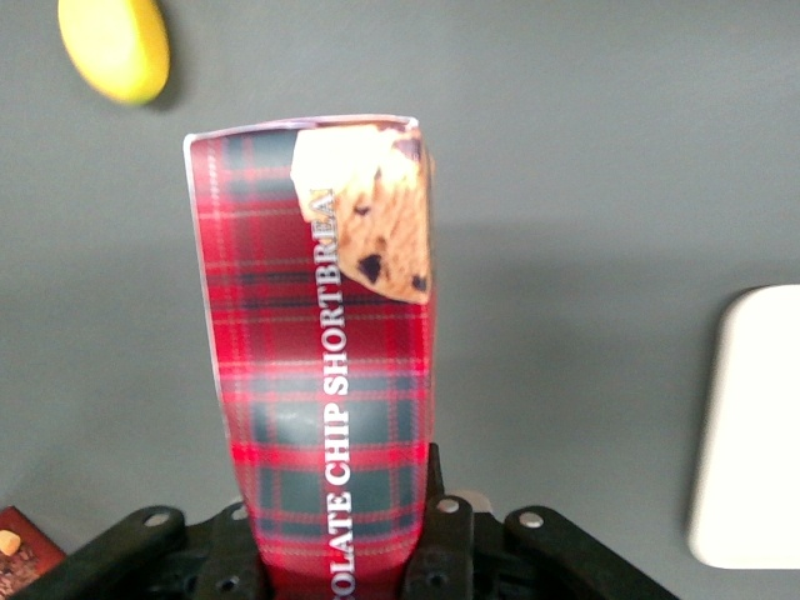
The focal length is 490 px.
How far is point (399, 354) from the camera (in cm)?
7.8
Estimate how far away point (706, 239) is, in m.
0.34
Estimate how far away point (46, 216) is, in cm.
33.9
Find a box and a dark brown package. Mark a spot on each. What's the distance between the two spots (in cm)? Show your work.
Box: pixel (318, 326), depth ≈ 7.7 cm
Dark brown package: pixel (20, 545), depth ≈ 41.4 cm
Offset across the image ≈ 37.3 cm
Depth offset = 41.4 - 7.7 = 33.7 cm
Total distance = √(offset across the image² + depth offset²) = √(37.3² + 33.7²) = 50.3 cm
